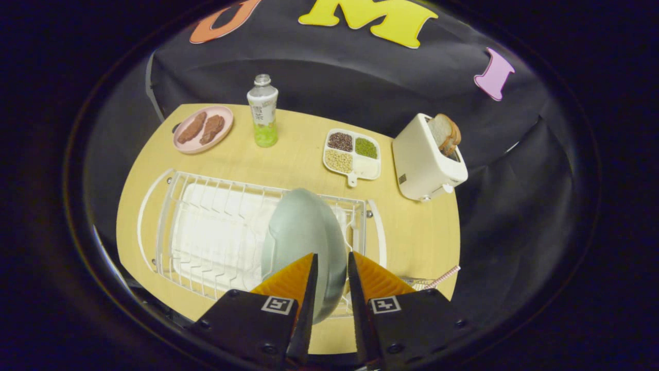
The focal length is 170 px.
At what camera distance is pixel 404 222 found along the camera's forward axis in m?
0.403

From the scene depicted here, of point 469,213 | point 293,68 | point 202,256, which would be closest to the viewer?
point 202,256

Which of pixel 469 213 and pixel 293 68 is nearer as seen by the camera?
pixel 293 68

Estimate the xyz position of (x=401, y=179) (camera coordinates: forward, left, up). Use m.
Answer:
(0.418, -0.179, 0.031)

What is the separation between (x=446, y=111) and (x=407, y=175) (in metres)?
0.354

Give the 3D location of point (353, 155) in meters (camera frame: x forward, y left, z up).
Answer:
(0.447, -0.054, 0.108)

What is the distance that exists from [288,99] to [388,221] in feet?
1.768

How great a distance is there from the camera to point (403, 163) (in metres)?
0.406

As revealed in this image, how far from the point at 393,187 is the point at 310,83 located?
445 mm

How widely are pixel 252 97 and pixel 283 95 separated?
27.4cm

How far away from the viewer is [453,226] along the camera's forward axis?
0.444 meters

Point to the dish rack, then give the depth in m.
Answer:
(216, 206), 0.288 m

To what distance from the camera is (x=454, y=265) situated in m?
0.380

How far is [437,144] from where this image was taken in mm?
328

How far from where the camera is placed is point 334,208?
35.9cm

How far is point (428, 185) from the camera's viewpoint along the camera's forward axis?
0.352 metres

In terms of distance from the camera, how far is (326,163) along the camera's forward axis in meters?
0.410

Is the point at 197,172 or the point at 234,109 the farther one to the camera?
the point at 234,109
